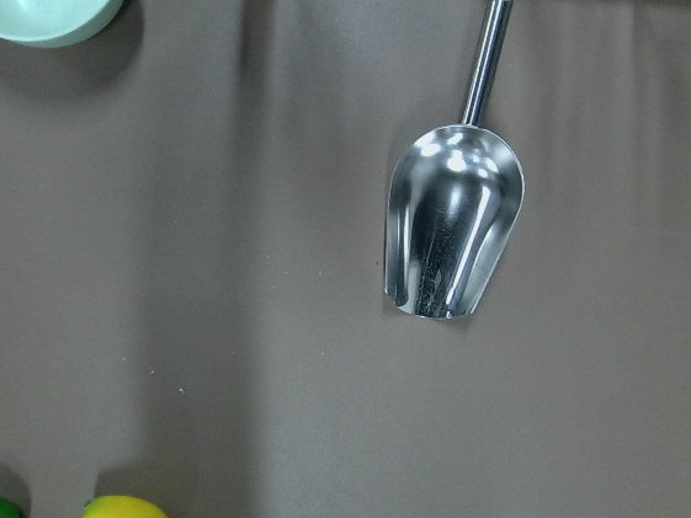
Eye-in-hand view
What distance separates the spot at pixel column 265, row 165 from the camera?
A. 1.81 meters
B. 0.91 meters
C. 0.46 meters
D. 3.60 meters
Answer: C
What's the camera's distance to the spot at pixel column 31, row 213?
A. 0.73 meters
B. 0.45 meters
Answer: B
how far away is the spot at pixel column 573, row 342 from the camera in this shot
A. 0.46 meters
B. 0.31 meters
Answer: A
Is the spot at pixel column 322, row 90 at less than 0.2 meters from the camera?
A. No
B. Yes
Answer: A
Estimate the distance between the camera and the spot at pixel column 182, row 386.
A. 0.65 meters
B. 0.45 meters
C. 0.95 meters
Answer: B
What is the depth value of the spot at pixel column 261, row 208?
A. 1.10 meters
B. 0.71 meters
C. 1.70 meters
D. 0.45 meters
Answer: D
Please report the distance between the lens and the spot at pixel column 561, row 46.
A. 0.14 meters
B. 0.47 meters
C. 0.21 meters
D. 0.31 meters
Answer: B
